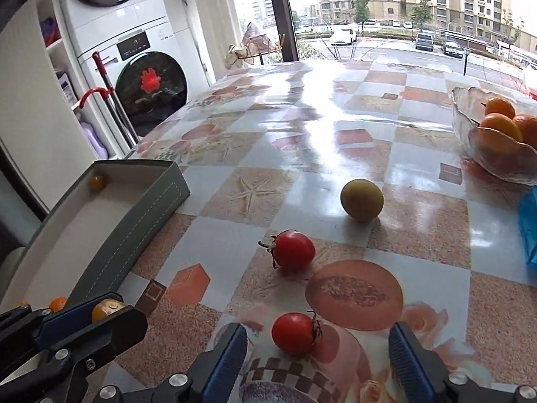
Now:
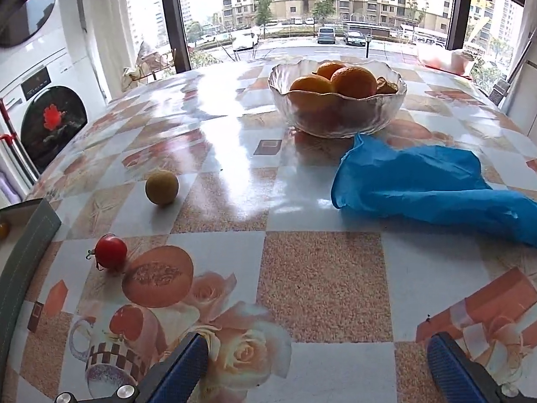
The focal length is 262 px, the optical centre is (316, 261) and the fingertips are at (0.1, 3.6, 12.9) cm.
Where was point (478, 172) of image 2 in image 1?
out of view
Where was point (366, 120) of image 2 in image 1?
out of view
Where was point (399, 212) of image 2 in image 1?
out of view
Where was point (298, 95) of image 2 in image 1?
[492, 134]
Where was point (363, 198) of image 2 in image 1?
out of view
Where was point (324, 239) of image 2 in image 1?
[515, 289]
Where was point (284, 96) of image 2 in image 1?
[474, 128]
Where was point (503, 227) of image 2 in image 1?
out of view
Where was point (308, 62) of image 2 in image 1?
[475, 90]
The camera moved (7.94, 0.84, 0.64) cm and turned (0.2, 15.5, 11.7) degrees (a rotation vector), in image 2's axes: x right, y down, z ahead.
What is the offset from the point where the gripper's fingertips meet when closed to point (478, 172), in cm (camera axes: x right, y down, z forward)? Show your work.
Same point in image 1: out of view, so can't triangulate
Depth by eye ≈ 16.5 cm
Right of the camera ≈ 12.5 cm
Down from the camera ≈ -6.9 cm
Offset = (right, down, depth) - fingertips = (12.5, -6.9, 16.5) - (0.1, 3.6, 12.9) = (12.4, -10.5, 3.6) cm
Between the fingers? no
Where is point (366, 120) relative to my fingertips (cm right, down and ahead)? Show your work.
Same point in image 1: out of view, so can't triangulate
Depth by eye ≈ 17.6 cm
Right of the camera ≈ 3.8 cm
Down from the camera ≈ -10.8 cm
Offset = (right, down, depth) - fingertips = (3.8, -10.8, 17.6) - (0.1, 3.6, 12.9) = (3.7, -14.4, 4.7) cm
Between the fingers? no
